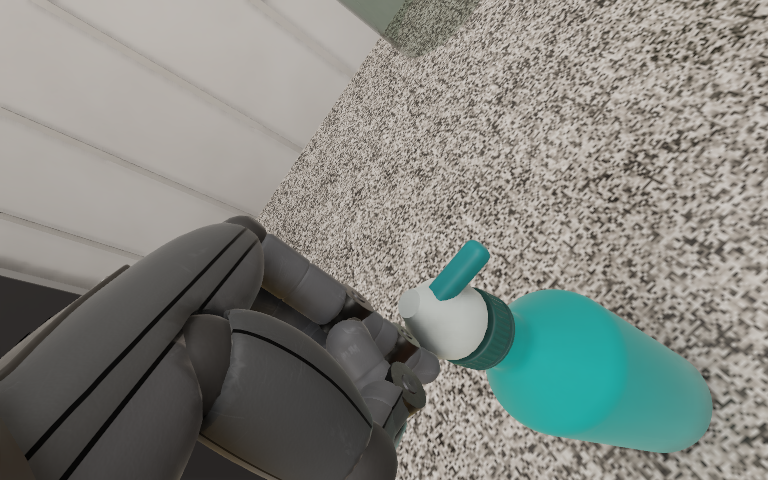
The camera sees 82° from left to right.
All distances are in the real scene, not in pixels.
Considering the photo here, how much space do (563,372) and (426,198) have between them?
0.381 m

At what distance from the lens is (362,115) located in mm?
735

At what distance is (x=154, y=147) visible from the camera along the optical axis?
1.065 metres

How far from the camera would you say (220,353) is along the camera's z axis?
2.95 inches

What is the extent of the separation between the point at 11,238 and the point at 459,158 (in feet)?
3.680

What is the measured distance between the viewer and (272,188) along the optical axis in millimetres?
1244

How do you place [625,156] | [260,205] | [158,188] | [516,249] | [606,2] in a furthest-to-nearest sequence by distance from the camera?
[260,205] > [158,188] > [606,2] > [516,249] > [625,156]

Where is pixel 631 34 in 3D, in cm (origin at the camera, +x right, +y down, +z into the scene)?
(23.4, -19.4, 41.7)

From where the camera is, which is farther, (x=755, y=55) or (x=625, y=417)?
(x=755, y=55)

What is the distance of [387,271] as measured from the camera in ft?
1.799

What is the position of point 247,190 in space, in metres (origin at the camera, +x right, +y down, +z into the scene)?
(-0.378, -0.137, 1.219)

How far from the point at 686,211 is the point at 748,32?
15.2 centimetres

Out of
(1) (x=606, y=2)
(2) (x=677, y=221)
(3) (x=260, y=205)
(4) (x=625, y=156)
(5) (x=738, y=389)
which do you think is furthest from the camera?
(3) (x=260, y=205)

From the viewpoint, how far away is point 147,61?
958 millimetres

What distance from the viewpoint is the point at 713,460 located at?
0.268 m

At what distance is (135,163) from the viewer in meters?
1.069

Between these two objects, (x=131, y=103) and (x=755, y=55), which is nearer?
(x=755, y=55)

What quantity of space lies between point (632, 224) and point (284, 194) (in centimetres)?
63.2

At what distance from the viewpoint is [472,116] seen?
21.14 inches

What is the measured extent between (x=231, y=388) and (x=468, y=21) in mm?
648

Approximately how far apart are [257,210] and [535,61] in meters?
0.944

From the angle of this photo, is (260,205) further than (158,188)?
Yes

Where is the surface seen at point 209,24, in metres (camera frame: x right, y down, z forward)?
(-0.383, -0.473, 0.967)
